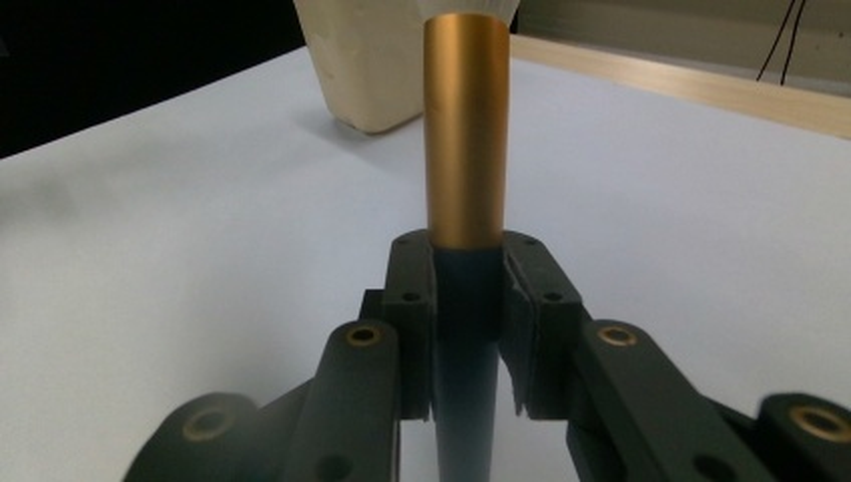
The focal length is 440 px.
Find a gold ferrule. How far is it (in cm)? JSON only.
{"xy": [464, 35], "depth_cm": 7.1}
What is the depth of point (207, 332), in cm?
22.6
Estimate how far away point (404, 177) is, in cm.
30.4
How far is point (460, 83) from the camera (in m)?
0.073
